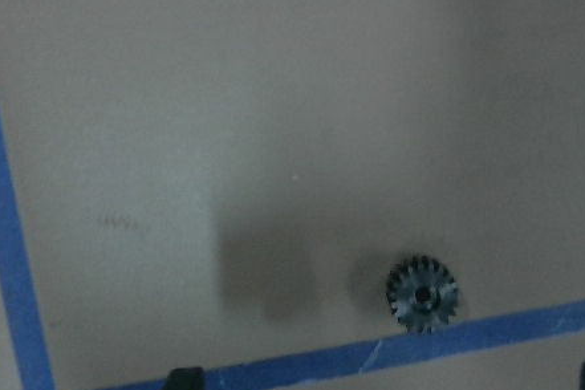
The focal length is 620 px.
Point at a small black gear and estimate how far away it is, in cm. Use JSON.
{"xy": [421, 284], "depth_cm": 19.0}
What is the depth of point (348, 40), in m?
0.189
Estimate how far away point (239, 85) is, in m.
0.189
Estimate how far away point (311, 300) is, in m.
0.195
